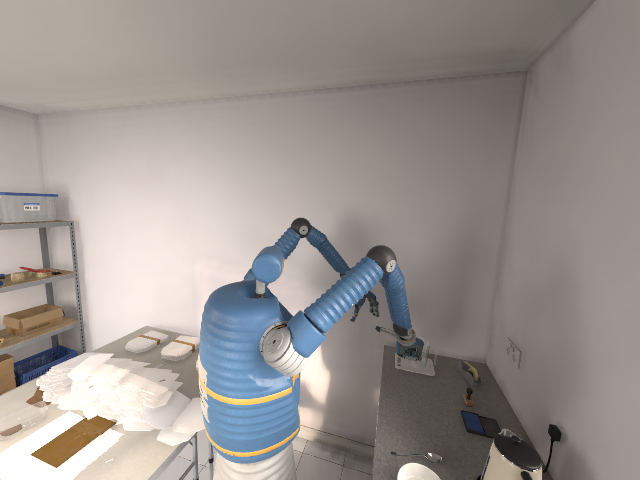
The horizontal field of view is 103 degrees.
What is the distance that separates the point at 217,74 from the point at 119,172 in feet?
4.643

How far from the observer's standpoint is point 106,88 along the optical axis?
1.803 meters

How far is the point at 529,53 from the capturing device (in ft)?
3.979

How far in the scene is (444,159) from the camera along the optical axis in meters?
1.521

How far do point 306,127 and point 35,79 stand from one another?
1835 mm

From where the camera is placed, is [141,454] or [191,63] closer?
[141,454]

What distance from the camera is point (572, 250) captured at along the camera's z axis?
2.994ft

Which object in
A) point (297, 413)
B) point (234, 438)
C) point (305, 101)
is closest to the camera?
point (234, 438)

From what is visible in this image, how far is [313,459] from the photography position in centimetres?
186.8

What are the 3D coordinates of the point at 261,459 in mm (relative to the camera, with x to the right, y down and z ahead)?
(-218, 817, 949)

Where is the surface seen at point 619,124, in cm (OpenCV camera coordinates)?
(88.9, -34.3, 75.8)

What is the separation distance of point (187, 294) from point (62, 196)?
166.9 centimetres

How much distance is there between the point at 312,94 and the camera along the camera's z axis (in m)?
1.694

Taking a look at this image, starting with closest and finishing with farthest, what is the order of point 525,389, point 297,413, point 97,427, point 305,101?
point 297,413
point 525,389
point 97,427
point 305,101

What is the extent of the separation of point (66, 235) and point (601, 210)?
3.840 metres

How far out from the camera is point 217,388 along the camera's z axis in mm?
883

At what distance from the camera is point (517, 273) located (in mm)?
1294

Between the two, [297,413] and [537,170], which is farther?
[537,170]

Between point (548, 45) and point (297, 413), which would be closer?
point (297, 413)

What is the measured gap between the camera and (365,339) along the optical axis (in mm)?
1799

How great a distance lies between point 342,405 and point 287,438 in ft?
3.600

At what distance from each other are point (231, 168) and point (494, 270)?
6.239ft

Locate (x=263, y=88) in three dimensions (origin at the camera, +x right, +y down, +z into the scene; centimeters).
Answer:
(-37.7, -101.1, 170.2)
